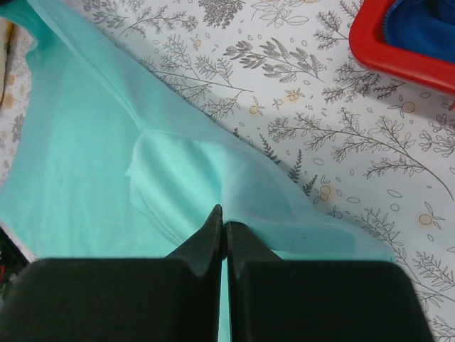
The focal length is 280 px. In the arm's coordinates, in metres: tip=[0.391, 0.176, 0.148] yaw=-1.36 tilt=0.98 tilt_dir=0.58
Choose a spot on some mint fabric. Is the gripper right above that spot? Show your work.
Mint fabric: at (122, 169)
Spot straight below the gripper: (292, 196)
Offset right in the image ≈ -0.228 m
Offset up in the image ≈ 0.028 m
Image right, in the arm's axes = (cos(yaw), sin(yaw)) = (cos(-1.36), sin(-1.36)) = (0.209, -0.978)
Image up, in the arm's axes = (-sin(yaw), cos(yaw)) = (0.978, 0.209)
Move = offset right * image right + offset up * image up = -0.228 * (0.209, -0.978) + 0.028 * (0.978, 0.209) = (-0.020, 0.229) m
Target = tip + move = (0.391, 0.176) + (-0.020, 0.229) = (0.371, 0.405) m
Distance to move = sqrt((-0.020)^2 + 0.229^2) = 0.230 m
Lined up (within 0.02 m)? 0.230 >= 0.02, so no
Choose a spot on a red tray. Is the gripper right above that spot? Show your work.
Red tray: at (424, 70)
Spot straight below the gripper: (292, 196)
Offset right in the image ≈ 0.095 m
Offset up in the image ≈ 0.076 m
Image right, in the arm's axes = (cos(yaw), sin(yaw)) = (cos(-1.36), sin(-1.36)) = (0.209, -0.978)
Image up, in the arm's axes = (-sin(yaw), cos(yaw)) = (0.978, 0.209)
Move = offset right * image right + offset up * image up = 0.095 * (0.209, -0.978) + 0.076 * (0.978, 0.209) = (0.094, -0.077) m
Target = tip + move = (0.391, 0.176) + (0.094, -0.077) = (0.485, 0.099) m
Distance to move = sqrt(0.094^2 + (-0.077)^2) = 0.122 m
Lined up (within 0.02 m)? 0.122 >= 0.02, so no
